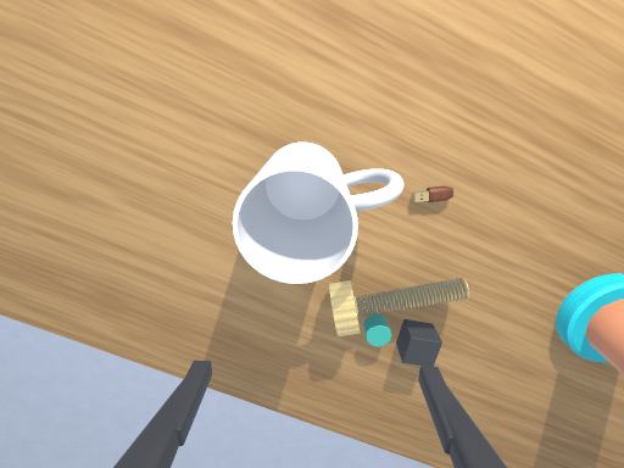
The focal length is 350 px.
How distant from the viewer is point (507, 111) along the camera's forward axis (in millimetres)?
278

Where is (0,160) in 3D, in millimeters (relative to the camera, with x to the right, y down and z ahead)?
(-268, -63, 297)

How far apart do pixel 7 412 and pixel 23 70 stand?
6.239 ft

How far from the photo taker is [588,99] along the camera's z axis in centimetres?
27.4

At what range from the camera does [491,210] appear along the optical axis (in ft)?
1.008

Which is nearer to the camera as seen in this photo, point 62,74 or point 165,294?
point 62,74

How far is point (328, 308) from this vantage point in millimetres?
346

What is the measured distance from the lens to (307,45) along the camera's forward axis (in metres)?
0.263

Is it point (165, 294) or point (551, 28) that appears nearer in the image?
point (551, 28)

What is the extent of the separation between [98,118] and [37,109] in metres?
0.049

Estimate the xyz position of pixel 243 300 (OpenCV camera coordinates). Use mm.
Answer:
(-68, 66, 344)

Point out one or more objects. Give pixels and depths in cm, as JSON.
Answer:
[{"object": "mug", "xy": [305, 213], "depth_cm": 30.7}, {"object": "cube", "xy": [418, 343], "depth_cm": 32.3}, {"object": "cylinder", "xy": [377, 330], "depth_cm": 33.0}, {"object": "plug", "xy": [434, 194], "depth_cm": 29.3}, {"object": "bolt", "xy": [389, 301], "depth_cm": 30.8}]

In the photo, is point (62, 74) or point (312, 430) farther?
point (312, 430)

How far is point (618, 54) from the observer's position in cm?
26.2

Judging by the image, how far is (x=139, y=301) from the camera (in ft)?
1.135

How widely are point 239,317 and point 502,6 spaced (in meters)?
0.343

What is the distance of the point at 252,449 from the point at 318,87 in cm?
172.7

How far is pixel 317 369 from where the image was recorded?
1.225 feet
